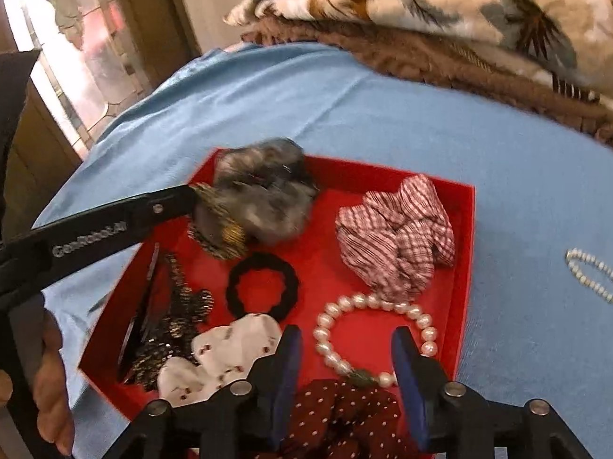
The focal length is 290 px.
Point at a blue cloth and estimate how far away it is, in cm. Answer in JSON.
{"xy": [540, 335], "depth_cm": 16.7}
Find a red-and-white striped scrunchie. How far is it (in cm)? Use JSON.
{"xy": [393, 237], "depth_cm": 17.7}
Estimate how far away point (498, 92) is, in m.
0.337
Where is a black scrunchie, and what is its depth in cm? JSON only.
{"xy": [260, 261], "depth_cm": 20.7}
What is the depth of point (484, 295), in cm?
18.9
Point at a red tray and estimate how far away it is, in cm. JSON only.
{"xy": [312, 254], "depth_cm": 21.4}
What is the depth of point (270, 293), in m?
0.197
